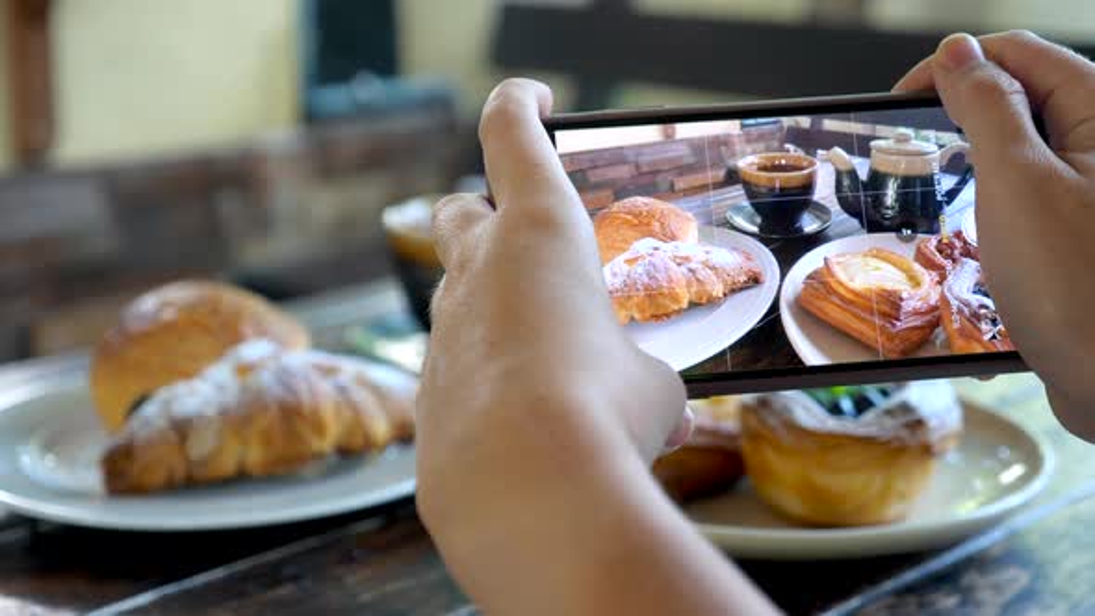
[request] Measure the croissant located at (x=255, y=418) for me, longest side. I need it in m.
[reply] 0.149 meters.
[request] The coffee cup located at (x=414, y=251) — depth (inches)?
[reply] 43.8 inches.
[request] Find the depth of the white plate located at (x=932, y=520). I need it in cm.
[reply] 83.7 centimeters.
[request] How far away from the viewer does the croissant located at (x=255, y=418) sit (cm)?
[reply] 93.0 centimeters.
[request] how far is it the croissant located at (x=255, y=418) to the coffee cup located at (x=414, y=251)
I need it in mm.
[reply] 211 millimeters.
